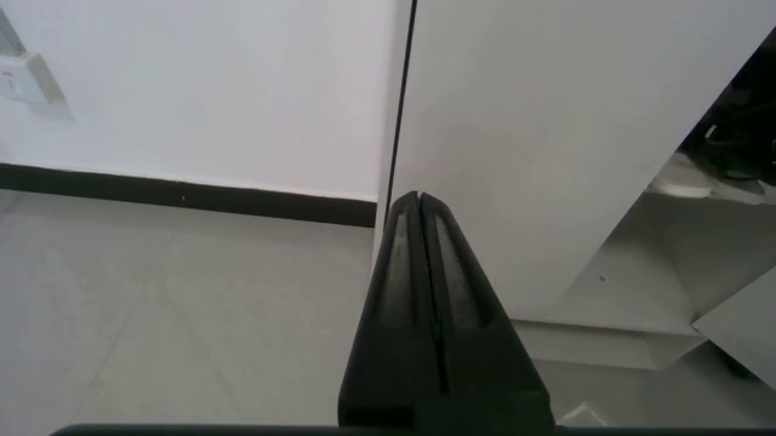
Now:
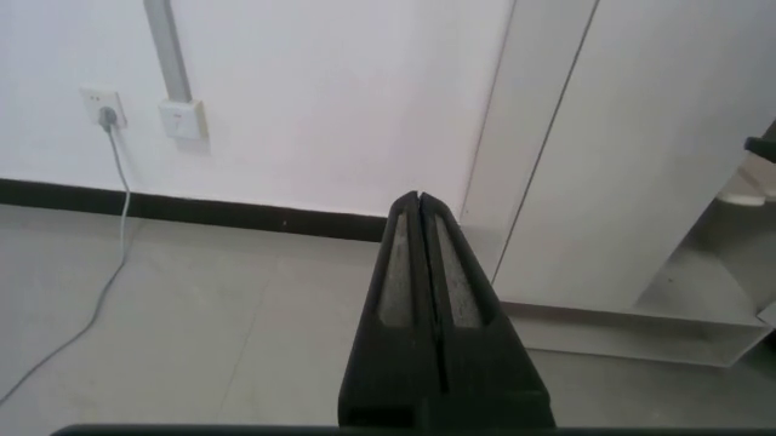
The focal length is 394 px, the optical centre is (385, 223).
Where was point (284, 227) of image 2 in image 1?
[179, 204]
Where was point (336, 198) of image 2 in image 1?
[231, 171]
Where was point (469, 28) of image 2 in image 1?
out of view
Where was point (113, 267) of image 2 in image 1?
out of view
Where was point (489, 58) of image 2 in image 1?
out of view
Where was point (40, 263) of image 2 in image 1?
out of view
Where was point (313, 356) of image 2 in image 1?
[184, 361]
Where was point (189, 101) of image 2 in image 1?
[21, 54]
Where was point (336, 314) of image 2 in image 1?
[221, 310]
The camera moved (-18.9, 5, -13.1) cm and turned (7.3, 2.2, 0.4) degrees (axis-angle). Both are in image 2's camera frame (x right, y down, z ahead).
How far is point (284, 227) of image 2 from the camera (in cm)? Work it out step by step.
In image 1: (179, 204)
Lens distortion: small
With the camera's turn undone = (179, 204) rotated by (-7.3, -2.2, -0.4) degrees = (159, 256)
Parallax in x = 159 - 284 = -125 px
Pixels from centre = 159 - 385 = -226 px
Depth = (focal length · move right - pixels from centre · move ahead) / parallax = (394 · (-18.9) - (-226) · (-13.1)) / (-125) = (-7446.6 - 2960.6) / (-125) = -10407.2 / (-125) = 83.3 cm
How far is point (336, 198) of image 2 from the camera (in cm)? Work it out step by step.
In image 1: (231, 171)
Lens distortion: small
With the camera's turn undone = (231, 171) rotated by (-7.3, -2.2, -0.4) degrees = (214, 222)
Parallax in x = 214 - 336 = -122 px
Pixels from centre = 214 - 385 = -171 px
Depth = (focal length · move right - pixels from centre · move ahead) / parallax = (394 · (-18.9) - (-171) · (-13.1)) / (-122) = (-7446.6 - 2240.1) / (-122) = -9686.7 / (-122) = 79.4 cm
